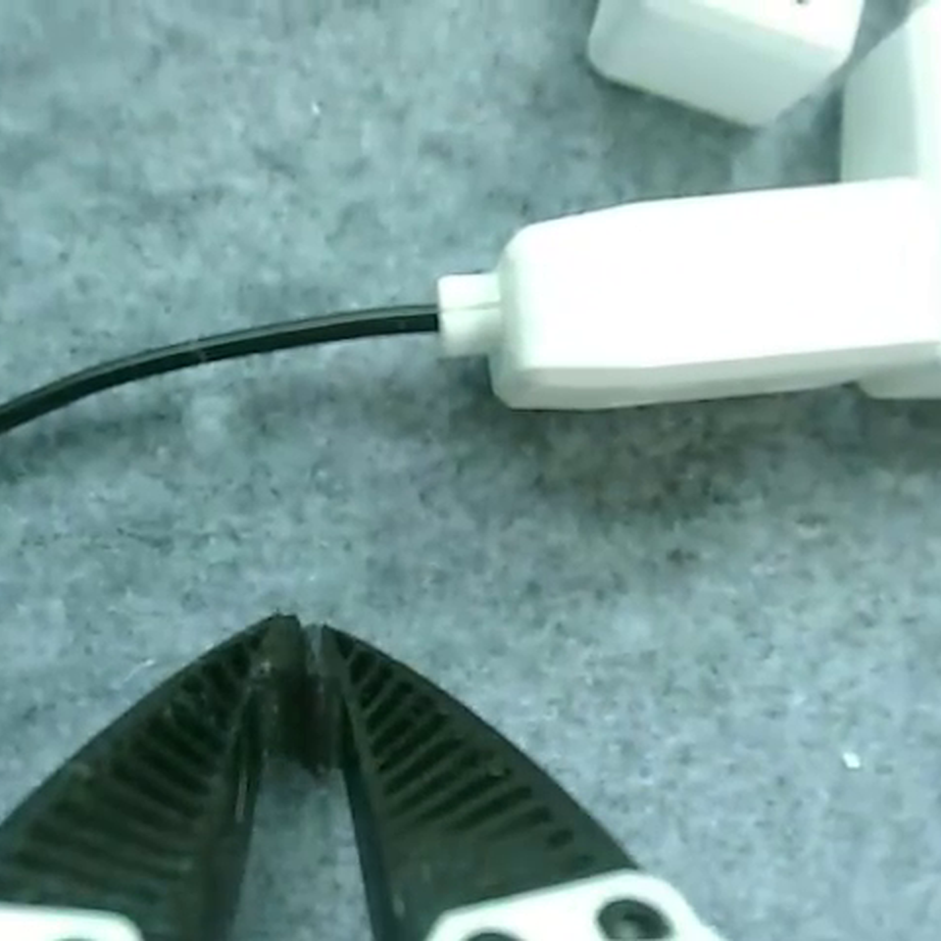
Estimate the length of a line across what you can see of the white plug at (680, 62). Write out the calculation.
Physical span ≈ 3.1 cm
Opposite edges: (593, 62), (841, 62)
Span in the image = 841 - 593 = 248 px
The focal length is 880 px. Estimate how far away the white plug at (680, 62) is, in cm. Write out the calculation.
Distance = focal length · physical span / span in the image = 880 · 3.1 / 248 = 11.0 cm
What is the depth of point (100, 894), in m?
0.077
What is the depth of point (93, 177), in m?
0.122
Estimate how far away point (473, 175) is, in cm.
12.6
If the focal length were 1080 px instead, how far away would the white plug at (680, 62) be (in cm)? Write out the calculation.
Distance = focal length · physical span / span in the image = 1080 · 3.1 / 248 = 13.5 cm
